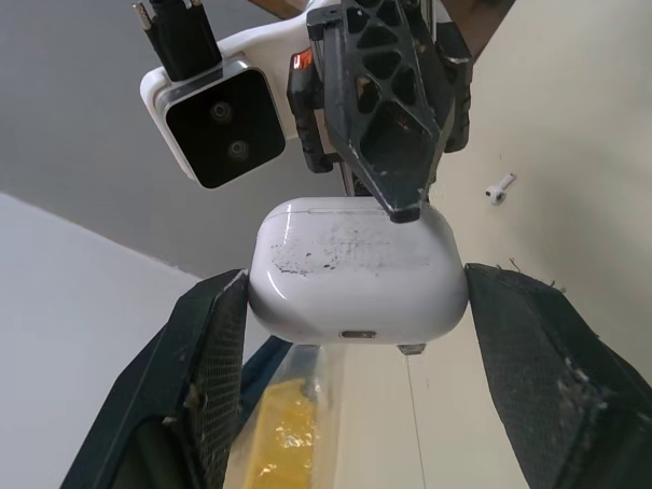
**Question:** depth of pixel (361, 290)
Tell me briefly.
**Answer:** 95 mm.

**Question:** Taking depth into account, what's the distance between pixel (420, 336) and pixel (361, 290)? Tell me briefly.
**Answer:** Around 18 mm.

**Question:** What's the z-distance of pixel (420, 336) from the camera? Tell me briefly.
**Answer:** Around 99 mm.

**Question:** From where this photo was taken, how far away is pixel (516, 293)? Tell me briefly.
**Answer:** I'd say 78 mm.

**Question:** Where along the depth axis is pixel (317, 88), counting from the camera? Tell me briefly.
**Answer:** Close to 147 mm.

**Question:** How far off is pixel (417, 477) from whoever took this picture? Tell me briefly.
**Answer:** 308 mm, roughly.

**Question:** Does the camera see pixel (420, 138) from a shorter distance than pixel (427, 445)?
**Answer:** Yes

**Question:** Measure pixel (516, 293) to pixel (427, 445), straight line. Tell me briefly.
**Answer:** Best guess: 277 mm.

